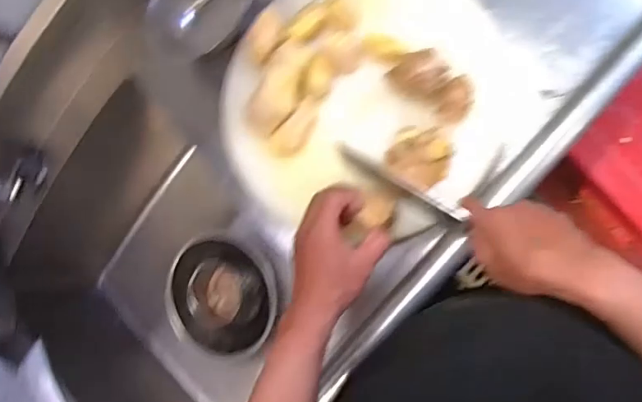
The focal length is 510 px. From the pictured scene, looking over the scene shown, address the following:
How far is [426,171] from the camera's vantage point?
0.57 m

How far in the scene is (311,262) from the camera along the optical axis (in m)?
0.51

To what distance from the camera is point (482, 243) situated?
46.7cm

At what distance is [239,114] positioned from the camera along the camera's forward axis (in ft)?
2.07

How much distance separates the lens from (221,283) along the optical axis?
3.564ft

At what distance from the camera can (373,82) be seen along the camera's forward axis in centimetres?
60.1

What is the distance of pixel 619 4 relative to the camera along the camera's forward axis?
72.9 cm

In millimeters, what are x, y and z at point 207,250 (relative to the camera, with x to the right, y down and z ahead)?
(-246, 102, 1063)

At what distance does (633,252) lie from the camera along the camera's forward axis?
887 mm

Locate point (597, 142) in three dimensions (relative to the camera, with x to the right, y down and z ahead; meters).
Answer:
(0.515, -0.112, 0.848)

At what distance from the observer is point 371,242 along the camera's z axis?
0.54 metres
